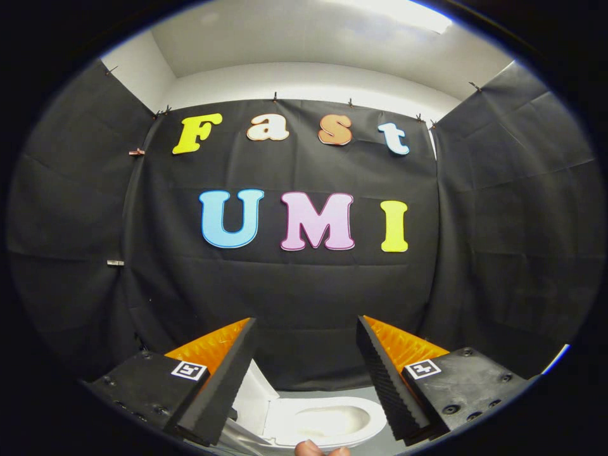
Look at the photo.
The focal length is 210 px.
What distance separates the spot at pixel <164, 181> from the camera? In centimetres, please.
103.6 cm.
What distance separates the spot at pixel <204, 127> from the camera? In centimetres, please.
112.9 cm.
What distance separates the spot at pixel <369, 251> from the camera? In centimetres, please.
105.1 cm.
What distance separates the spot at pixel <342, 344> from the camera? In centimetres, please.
97.0 cm.
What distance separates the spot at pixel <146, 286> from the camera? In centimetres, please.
89.3 cm.
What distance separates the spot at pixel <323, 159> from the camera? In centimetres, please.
114.7 cm.
